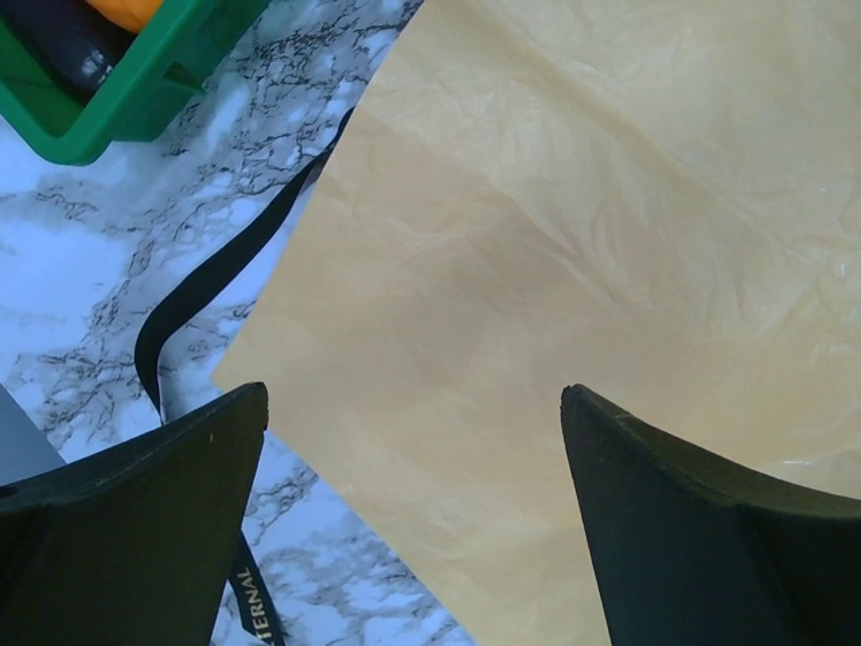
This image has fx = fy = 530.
Q1. How far left or right of the fingertips is the black strap at pixel [205, 283]? (in metres)
A1. 0.124 m left

Q2. how much further forward from fingertips to the black strap at pixel [205, 283]
(in metres)
A2. Roughly 0.131 m

